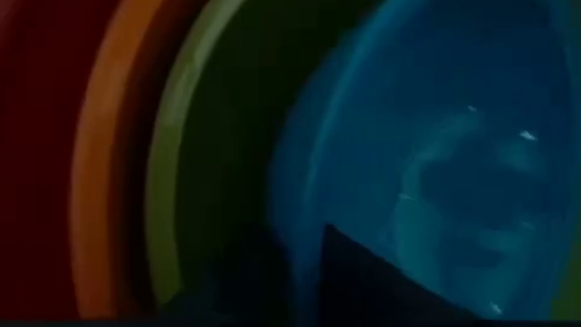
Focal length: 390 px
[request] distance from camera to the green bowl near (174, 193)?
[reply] 9 centimetres
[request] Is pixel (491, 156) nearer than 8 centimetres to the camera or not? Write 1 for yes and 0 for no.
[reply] 0
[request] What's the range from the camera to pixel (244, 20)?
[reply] 10 centimetres
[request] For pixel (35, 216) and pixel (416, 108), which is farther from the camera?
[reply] pixel (416, 108)
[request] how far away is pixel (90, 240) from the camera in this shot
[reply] 7 centimetres
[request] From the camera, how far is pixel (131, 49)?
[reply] 8 centimetres
